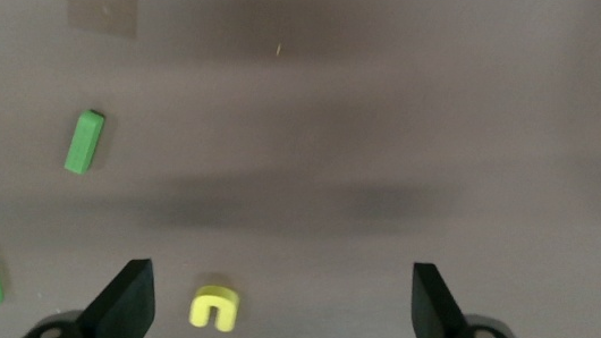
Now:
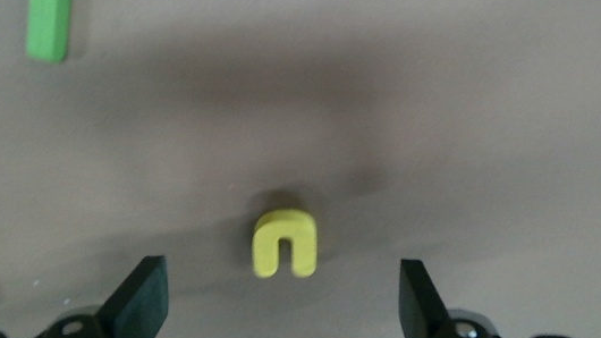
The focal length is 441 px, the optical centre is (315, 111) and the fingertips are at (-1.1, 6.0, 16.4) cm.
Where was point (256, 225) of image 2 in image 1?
[196, 294]
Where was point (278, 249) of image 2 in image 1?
[208, 312]
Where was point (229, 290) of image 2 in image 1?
[171, 329]
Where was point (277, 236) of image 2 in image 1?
[209, 304]
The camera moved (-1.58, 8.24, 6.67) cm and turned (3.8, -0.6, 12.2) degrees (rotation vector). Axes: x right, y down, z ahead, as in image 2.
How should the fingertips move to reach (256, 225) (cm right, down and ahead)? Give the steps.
In image 1: (196, 294)
Lens distortion: small
Without the rotation = (196, 294) rotated by (-3.8, 0.6, -12.2) degrees = (243, 350)
Disparity in y = 350 - 225 = 125 px
Pixels from centre = 350 - 111 = 239 px
Depth = (focal length * move down - pixels from centre * move ahead) / disparity = (441 * 8.24 - 239 * 6.67) / 125 = (3633.84 - 1594.13) / 125 = 2039.71 / 125 = 16.3 cm
Right of the camera = (x - centre x) * depth / focal length = (256 - 315) * 16.3 / 441 = -2.2 cm
Down from the camera = (y - centre y) * depth / focal length = (225 - 111) * 16.3 / 441 = 4.2 cm
From the fingertips = (right, down, depth) - fingertips = (-2.2, 4.2, 16.3) - (-1.1, 6.0, 16.4) = (-1.1, -1.8, -0.1) cm
If I closed now, would that point be between the fingertips? maybe
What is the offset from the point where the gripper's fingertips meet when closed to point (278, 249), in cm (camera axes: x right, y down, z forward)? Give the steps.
In image 1: (208, 312)
Lens distortion: small
Without the rotation = (208, 312) rotated by (-3.8, 0.6, -12.2) degrees = (259, 366)
Disparity in y = 366 - 249 = 117 px
Pixels from centre = 366 - 111 = 255 px
Depth = (focal length * move down - pixels from centre * move ahead) / disparity = (441 * 8.24 - 255 * 6.67) / 117 = (3633.84 - 1700.85) / 117 = 1932.99 / 117 = 16.5 cm
Right of the camera = (x - centre x) * depth / focal length = (278 - 315) * 16.5 / 441 = -1.4 cm
Down from the camera = (y - centre y) * depth / focal length = (249 - 111) * 16.5 / 441 = 5.2 cm
From the fingertips = (right, down, depth) - fingertips = (-1.4, 5.2, 16.5) - (-1.1, 6.0, 16.4) = (-0.3, -0.8, 0.1) cm
If I closed now, would that point be between the fingertips? yes
